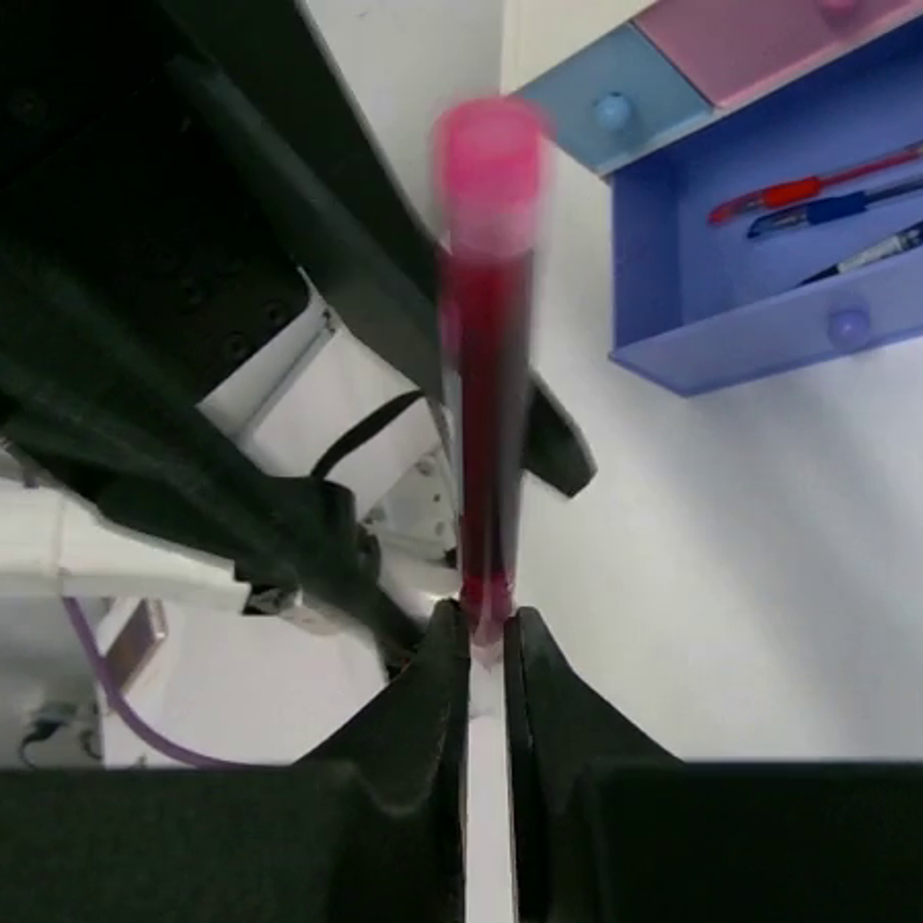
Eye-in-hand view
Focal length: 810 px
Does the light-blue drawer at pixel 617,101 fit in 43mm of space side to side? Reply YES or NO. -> NO
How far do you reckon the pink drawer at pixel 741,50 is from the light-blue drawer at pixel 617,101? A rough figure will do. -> approx. 60mm
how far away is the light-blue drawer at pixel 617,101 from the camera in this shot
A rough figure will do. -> approx. 391mm
